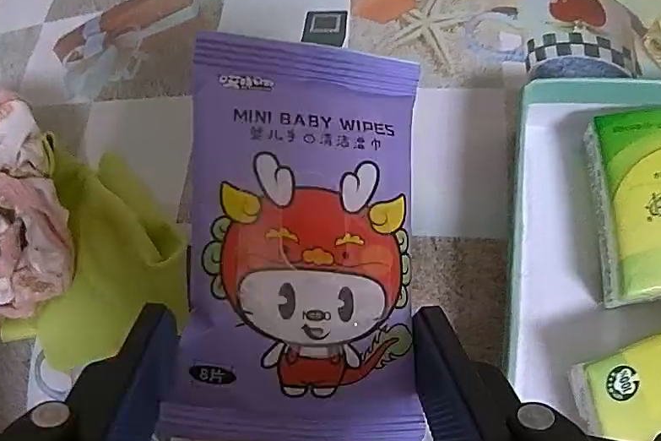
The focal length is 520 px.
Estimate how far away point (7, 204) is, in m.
0.18
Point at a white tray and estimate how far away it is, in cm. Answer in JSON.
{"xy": [539, 174], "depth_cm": 17.2}
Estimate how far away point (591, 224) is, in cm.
16.1
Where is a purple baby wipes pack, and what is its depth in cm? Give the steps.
Position in the image: (301, 224)
Endpoints: (192, 236), (409, 250)
Apparent size = sqrt((409 - 192)**2 + (250 - 236)**2) = 217 px
Physical size ~ 5.0 cm
Depth = focal length * physical size / apparent size = 520 * 5.0 / 217 = 12.0 cm
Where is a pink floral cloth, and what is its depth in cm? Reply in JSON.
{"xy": [23, 233], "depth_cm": 18.0}
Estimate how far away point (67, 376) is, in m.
0.20
